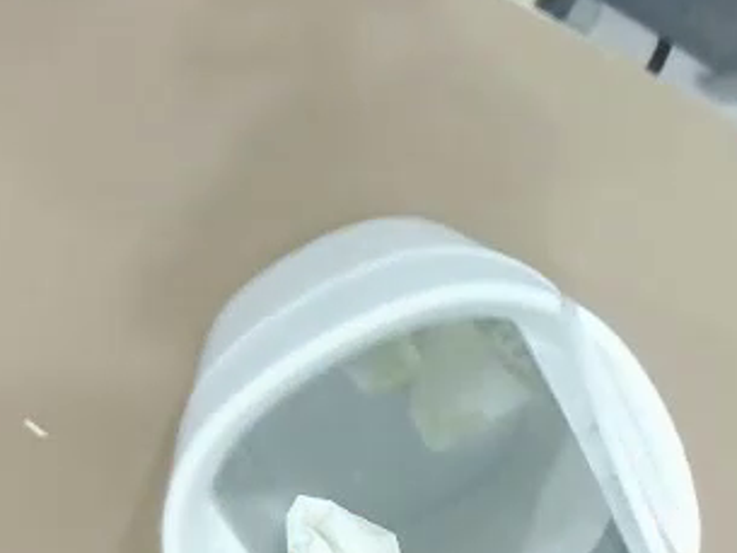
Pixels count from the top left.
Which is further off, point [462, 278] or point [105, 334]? point [105, 334]
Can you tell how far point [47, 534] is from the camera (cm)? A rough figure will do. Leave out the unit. 34
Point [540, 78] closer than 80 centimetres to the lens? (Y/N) Y
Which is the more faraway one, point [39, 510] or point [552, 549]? point [39, 510]
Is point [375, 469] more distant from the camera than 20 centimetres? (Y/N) Y
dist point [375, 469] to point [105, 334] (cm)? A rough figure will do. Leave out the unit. 12
